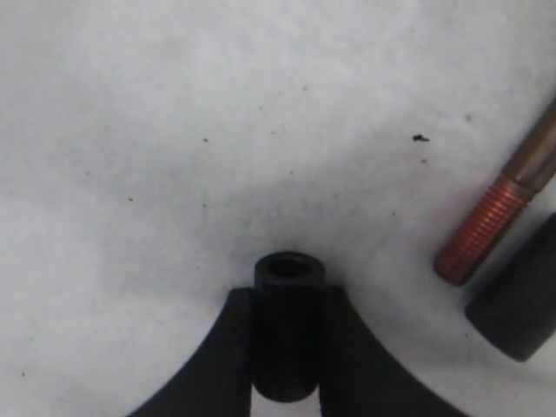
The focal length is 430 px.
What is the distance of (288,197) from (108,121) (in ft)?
0.155

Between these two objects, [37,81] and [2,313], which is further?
[2,313]

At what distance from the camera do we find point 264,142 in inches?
4.07

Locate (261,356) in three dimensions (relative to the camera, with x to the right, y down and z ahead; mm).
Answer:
(-5, 41, 104)

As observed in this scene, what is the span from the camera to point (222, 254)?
113mm

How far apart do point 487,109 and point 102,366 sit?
12.5cm

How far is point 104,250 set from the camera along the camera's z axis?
0.113 meters

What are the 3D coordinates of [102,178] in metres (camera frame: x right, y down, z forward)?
(-0.044, -0.003, 0.106)

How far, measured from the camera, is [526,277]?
0.099 meters

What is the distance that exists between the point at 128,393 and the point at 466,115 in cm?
12.2

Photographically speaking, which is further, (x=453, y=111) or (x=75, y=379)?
(x=75, y=379)

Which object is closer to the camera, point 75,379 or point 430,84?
point 430,84

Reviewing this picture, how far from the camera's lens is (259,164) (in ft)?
0.345

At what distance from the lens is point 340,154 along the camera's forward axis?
104 millimetres

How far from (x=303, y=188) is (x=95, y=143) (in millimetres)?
52

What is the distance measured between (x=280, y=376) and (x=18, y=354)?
78mm

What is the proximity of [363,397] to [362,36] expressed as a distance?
7.3cm

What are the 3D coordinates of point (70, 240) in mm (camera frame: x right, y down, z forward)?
(-54, 13, 112)

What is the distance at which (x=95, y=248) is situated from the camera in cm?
11.2

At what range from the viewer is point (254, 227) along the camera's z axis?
111 mm

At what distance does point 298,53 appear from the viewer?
0.097 m
